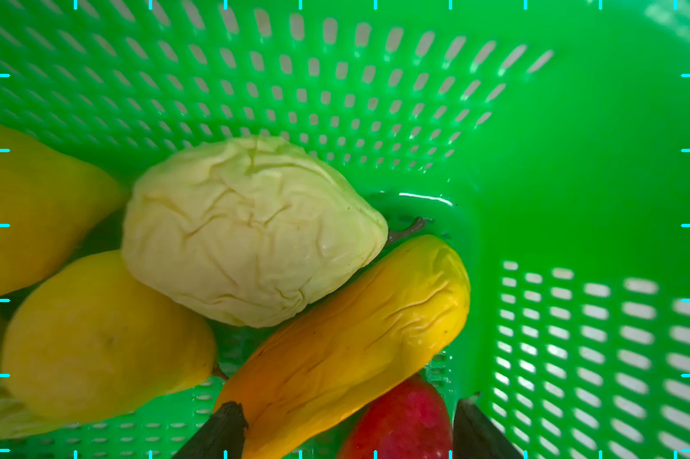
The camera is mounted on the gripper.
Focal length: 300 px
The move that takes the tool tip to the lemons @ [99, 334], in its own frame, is 7.6 cm to the left, 2.4 cm up and 1.1 cm forward.
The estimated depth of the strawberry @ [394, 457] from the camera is 11.9 cm.
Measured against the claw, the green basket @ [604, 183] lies right.
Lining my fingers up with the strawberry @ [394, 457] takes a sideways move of 2.1 cm to the right.
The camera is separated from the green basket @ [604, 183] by 9.3 cm.
